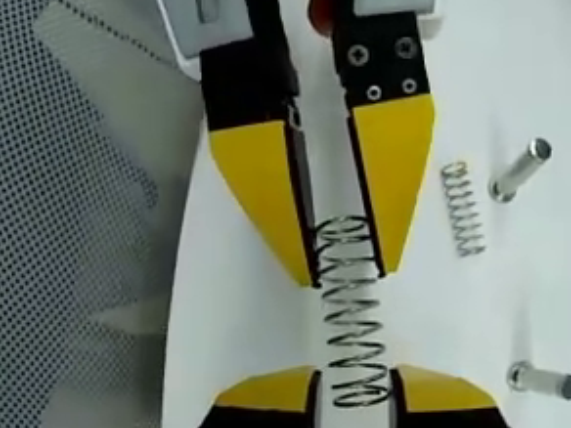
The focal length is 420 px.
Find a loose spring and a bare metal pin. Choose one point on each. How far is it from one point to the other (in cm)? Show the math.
Loose spring: pixel (458, 208), depth ~ 22.7 cm
Bare metal pin: pixel (542, 384), depth ~ 15.8 cm
Offset in the image plane ~ 8.3 cm
Depth offset = 22.7 - 15.8 = 6.9 cm
Total distance = sqrt(offset in the image plane**2 + depth offset**2) = sqrt(8.3**2 + 6.9**2) = 10.8 cm
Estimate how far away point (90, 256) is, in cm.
21.9
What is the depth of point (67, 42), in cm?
19.0
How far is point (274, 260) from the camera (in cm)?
22.0
